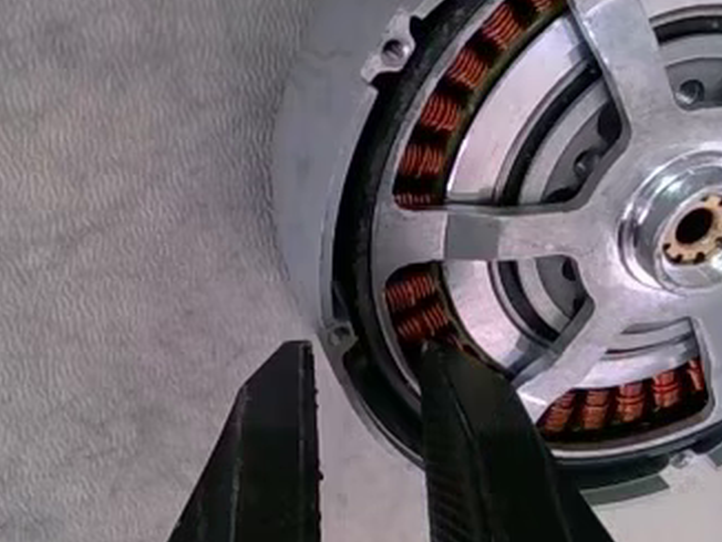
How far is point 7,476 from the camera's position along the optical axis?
0.13 metres

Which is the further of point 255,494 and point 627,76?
point 627,76

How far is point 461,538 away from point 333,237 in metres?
0.04

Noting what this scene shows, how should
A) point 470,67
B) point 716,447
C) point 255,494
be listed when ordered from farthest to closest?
point 716,447 → point 470,67 → point 255,494

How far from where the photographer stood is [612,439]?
12.7cm

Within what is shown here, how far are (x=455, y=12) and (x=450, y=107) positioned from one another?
0.01 m

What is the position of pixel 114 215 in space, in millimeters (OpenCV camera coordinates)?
(-34, -8, 118)

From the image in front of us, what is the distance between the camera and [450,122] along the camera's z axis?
0.325 ft

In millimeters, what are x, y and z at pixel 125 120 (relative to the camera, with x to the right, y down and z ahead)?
(-32, -20, 113)

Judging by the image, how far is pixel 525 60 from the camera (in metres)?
0.10

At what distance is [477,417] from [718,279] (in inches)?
1.88

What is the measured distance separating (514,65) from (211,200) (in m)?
0.05

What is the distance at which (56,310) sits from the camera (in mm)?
119

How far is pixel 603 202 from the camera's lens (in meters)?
0.10

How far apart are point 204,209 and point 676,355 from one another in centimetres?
6.9

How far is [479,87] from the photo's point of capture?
0.10 metres

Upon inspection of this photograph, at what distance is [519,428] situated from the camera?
0.273ft

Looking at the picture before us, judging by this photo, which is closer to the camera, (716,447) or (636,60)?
(636,60)

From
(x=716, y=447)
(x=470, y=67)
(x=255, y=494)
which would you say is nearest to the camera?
(x=255, y=494)

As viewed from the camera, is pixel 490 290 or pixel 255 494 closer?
pixel 255 494

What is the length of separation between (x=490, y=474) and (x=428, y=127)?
40 millimetres

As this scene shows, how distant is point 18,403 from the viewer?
0.401 feet

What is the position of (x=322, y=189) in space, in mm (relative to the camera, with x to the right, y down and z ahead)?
(-4, -9, 96)
